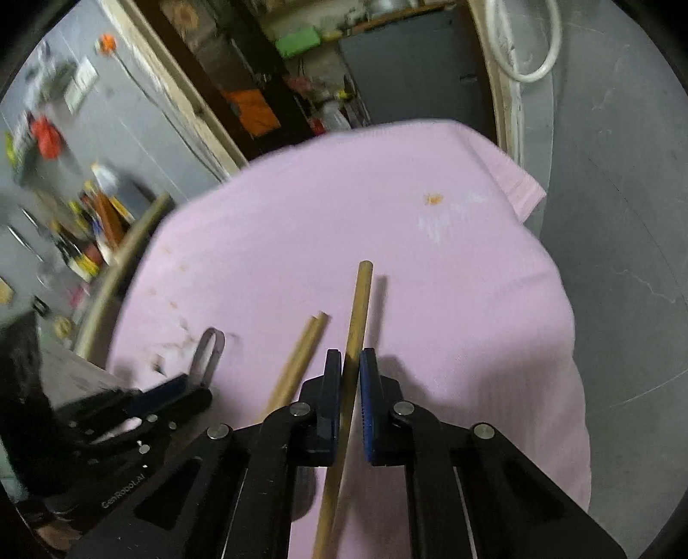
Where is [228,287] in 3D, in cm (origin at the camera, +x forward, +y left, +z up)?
(21.4, 10.1, 0.2)

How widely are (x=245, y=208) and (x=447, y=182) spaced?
0.676 ft

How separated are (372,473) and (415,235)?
142mm

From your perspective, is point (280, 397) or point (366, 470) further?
point (280, 397)

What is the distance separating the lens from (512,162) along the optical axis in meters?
0.255

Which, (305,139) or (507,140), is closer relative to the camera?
(507,140)

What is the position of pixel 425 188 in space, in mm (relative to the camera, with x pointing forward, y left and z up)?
(188, -62, 78)

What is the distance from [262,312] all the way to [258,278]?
34 mm

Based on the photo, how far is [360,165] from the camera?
0.233 meters

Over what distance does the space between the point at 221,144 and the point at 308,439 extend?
69.3cm

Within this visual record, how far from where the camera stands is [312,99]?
1.375 meters

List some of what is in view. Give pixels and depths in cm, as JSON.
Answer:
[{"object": "single chopstick", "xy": [359, 310], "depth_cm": 13.4}]

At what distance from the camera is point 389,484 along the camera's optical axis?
3.78 inches

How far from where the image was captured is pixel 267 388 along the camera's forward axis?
149 mm

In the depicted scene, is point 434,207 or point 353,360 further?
point 434,207

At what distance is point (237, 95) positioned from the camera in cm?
99.9

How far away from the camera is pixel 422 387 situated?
0.117 metres

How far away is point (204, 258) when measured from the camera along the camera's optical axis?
0.830 ft
